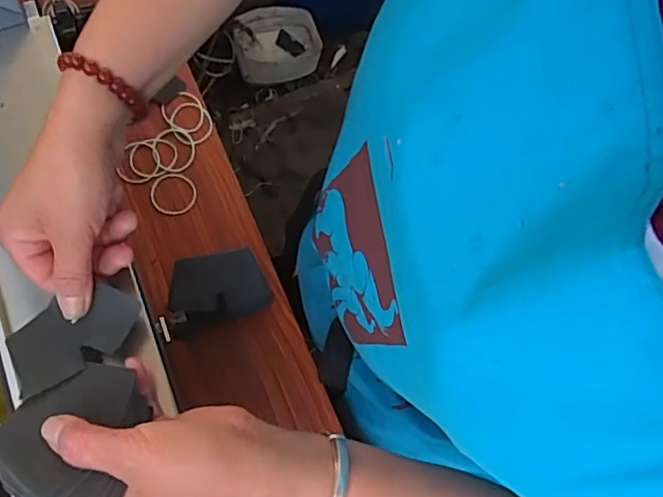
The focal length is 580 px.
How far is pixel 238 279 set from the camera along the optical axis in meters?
0.54

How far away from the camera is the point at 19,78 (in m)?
0.42

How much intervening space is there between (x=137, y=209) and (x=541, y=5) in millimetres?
478

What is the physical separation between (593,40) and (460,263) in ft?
0.26

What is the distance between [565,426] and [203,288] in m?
0.37

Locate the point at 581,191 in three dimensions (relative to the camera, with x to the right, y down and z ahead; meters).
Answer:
(0.074, -0.017, 0.198)

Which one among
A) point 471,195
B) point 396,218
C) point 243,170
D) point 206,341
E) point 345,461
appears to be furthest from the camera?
point 243,170

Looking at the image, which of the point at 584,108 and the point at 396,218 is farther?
the point at 396,218

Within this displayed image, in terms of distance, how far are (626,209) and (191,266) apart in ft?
1.36

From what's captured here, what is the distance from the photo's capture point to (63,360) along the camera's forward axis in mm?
319

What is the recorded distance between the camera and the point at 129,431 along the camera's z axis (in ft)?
0.90

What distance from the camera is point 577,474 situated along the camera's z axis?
21.8cm

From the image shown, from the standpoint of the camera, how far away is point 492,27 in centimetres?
22.0

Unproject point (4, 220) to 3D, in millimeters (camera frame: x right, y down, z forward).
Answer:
(-185, -17, 305)

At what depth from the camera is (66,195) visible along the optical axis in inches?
11.84

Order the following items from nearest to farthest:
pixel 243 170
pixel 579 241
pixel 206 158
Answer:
pixel 579 241 → pixel 206 158 → pixel 243 170

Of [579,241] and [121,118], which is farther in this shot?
[121,118]

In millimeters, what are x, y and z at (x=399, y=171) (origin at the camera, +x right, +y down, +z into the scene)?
(25, -31, 251)

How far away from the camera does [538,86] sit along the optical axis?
21.0cm

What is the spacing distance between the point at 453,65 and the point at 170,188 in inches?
17.05

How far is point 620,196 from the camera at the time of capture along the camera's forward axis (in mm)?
185

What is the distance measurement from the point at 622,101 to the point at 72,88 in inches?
9.98

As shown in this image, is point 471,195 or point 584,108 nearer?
point 584,108
